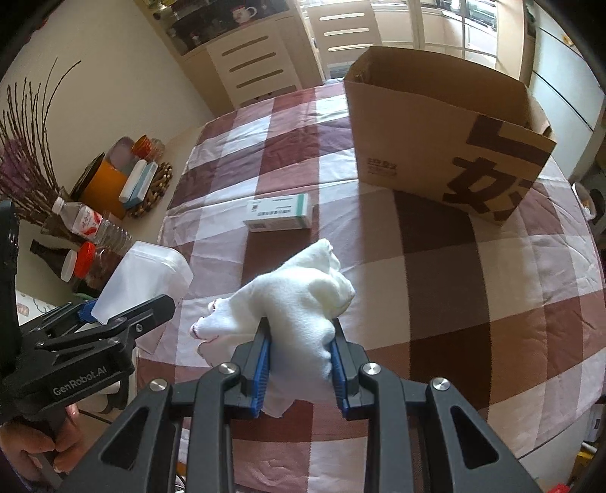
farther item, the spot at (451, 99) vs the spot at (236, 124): the spot at (236, 124)
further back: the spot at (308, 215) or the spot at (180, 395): the spot at (308, 215)
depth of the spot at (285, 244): 31.7 cm
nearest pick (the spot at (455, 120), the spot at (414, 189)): the spot at (455, 120)
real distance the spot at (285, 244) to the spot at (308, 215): 5.1 cm
